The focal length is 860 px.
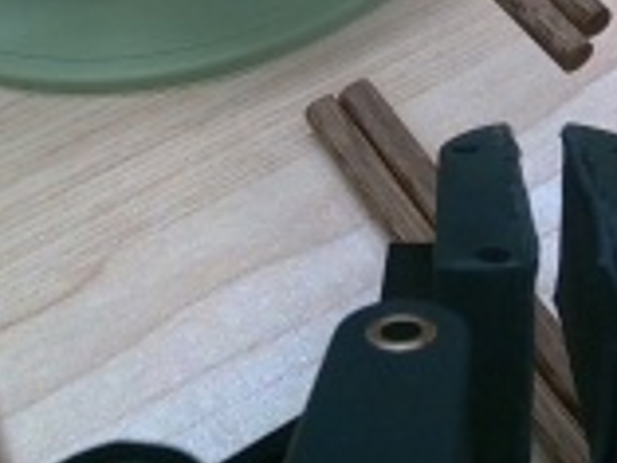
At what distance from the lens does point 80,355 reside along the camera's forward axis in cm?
15.1

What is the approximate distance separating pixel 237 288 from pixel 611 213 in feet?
0.290

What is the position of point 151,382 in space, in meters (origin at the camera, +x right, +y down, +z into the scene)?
(-0.024, 0.024, 0.146)

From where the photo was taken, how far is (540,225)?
14.3 cm

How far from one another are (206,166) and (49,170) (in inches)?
1.20

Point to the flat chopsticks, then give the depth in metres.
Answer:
(379,143), 0.155 metres

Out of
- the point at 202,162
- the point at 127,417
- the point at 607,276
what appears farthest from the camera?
the point at 202,162

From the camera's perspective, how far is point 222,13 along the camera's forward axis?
18.1 centimetres

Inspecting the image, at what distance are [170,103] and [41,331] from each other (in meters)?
0.050

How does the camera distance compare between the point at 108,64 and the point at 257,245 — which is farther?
the point at 108,64

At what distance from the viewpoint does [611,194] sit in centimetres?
7.5

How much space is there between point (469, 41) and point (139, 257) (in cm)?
7.7

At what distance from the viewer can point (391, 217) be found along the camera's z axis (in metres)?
0.147

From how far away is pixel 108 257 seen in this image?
0.160 meters

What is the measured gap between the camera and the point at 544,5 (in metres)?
0.104

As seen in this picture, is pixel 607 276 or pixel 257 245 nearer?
pixel 607 276

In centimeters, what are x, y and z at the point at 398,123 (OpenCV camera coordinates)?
(1.7, -2.0, 15.7)

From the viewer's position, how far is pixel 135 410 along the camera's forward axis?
0.144 metres
